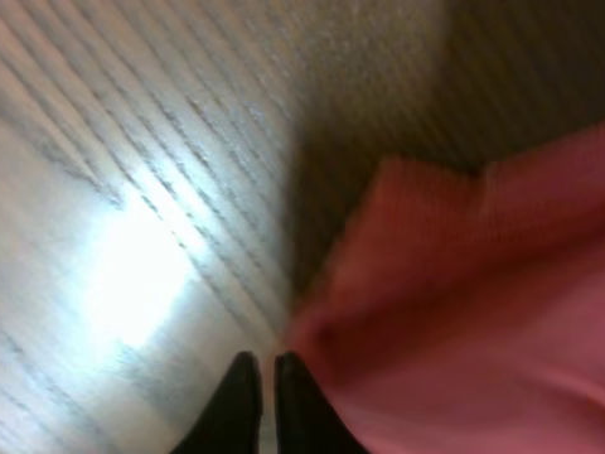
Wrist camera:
Query: how far is the spot at <390, 366> from the spot at <474, 264> in real life
1) 4.0 centimetres 2) 2.0 centimetres 3) 0.5 centimetres 4) 1.0 centimetres
Result: 1) 4.0 centimetres
Query: Estimate the distance between the camera and the spot at <390, 366>.
1) 6.5 centimetres 2) 13.0 centimetres 3) 25.8 centimetres
Result: 2) 13.0 centimetres
Query: What's the camera depth reading for the spot at <361, 175>?
1) 20.5 centimetres 2) 11.6 centimetres
Result: 2) 11.6 centimetres
Query: How far does the spot at <410, 85> lie from the point of view of this shot?
1) 22.4 centimetres 2) 7.6 centimetres 3) 10.9 centimetres 4) 15.6 centimetres
Result: 3) 10.9 centimetres
Query: How much farther off is the spot at <107, 360> than the spot at <391, 56>?
1) 2.8 centimetres 2) 5.8 centimetres
Result: 1) 2.8 centimetres
Query: Distance, the spot at <410, 265> to the spot at <391, 56>?
1) 2.8 centimetres 2) 5.8 centimetres
Result: 2) 5.8 centimetres
Query: Measure the spot at <410, 85> to the spot at <107, 360>, straight line.
1) 26.3 centimetres 2) 18.4 centimetres 3) 12.8 centimetres 4) 8.9 centimetres
Result: 3) 12.8 centimetres
Query: From where this photo was taken, how far away is the spot at <474, 264>?
1) 12.2 centimetres 2) 18.9 centimetres
Result: 1) 12.2 centimetres
